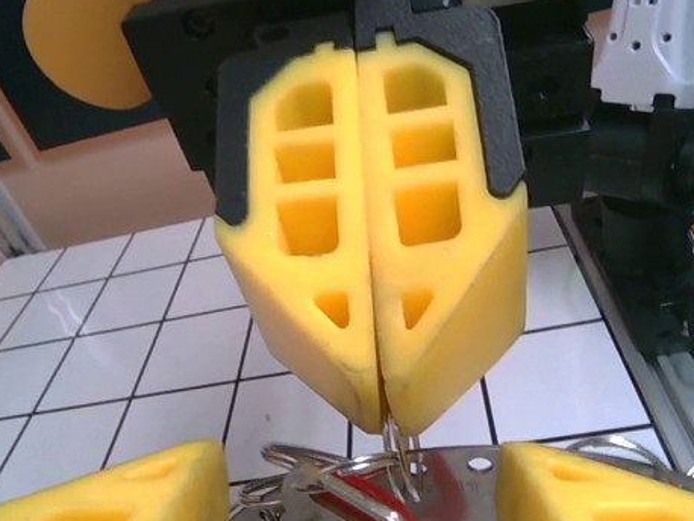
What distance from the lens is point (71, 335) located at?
629mm

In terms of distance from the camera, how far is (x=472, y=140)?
0.314 ft

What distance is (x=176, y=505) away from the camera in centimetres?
7.2

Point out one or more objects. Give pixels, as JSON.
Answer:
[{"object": "keyring", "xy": [411, 465]}]

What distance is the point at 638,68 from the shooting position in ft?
1.252

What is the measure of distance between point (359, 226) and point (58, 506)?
2.15 inches

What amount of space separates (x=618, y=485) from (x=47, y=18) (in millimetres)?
806

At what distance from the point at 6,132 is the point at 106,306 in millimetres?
324

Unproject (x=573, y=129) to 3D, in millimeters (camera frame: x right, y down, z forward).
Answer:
(55, -32, 143)

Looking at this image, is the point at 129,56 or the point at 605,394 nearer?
the point at 605,394

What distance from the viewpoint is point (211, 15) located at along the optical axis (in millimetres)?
125

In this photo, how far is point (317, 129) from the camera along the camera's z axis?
0.101m

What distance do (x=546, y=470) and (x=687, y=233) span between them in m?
0.431

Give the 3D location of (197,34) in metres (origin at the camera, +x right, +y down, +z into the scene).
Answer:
(-0.032, -0.049, 0.128)

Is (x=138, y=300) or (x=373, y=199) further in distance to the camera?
(x=138, y=300)

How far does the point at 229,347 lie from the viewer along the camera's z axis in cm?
54.3

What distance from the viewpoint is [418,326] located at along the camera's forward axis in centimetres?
8.6

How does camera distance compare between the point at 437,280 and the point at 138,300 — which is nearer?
the point at 437,280
